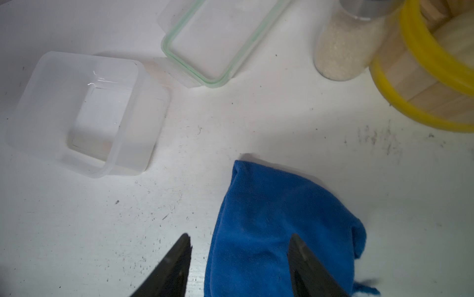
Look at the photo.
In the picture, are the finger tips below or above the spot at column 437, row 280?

above

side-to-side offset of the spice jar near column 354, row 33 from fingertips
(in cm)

11.3 cm right

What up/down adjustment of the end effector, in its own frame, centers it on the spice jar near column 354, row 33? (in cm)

10.8 cm up

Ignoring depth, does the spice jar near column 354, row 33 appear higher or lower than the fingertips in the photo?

higher

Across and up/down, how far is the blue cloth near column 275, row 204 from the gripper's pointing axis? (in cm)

4.1 cm right; 4.6 cm down

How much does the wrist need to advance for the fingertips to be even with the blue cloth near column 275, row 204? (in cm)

7.5 cm

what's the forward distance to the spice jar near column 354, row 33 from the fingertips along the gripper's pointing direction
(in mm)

128 mm

